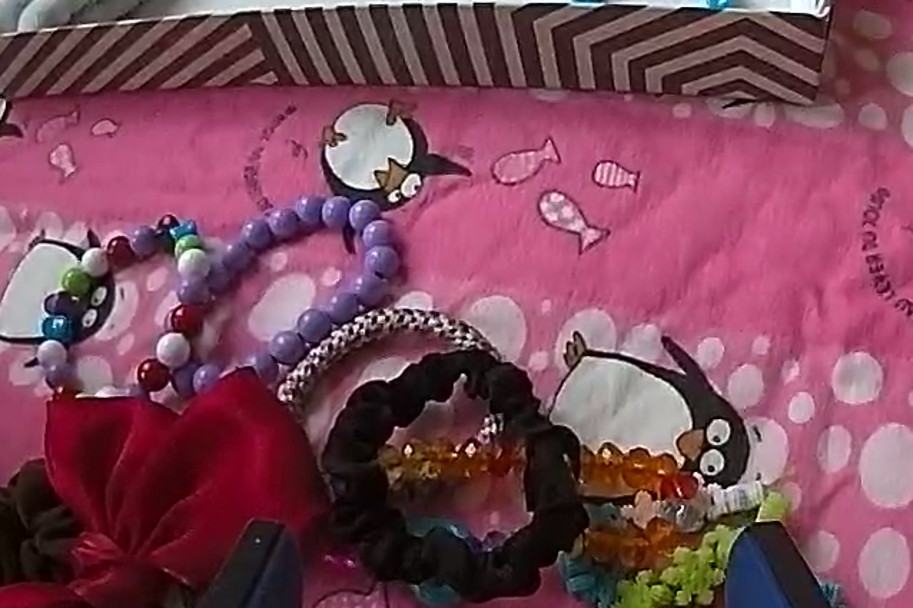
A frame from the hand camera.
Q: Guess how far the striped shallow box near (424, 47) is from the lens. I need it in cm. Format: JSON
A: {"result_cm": 26.5}
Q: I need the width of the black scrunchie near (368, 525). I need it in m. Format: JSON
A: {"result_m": 0.055}
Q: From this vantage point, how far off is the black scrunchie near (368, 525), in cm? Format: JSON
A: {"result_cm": 18.6}
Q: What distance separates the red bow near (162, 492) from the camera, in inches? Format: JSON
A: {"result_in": 7.9}
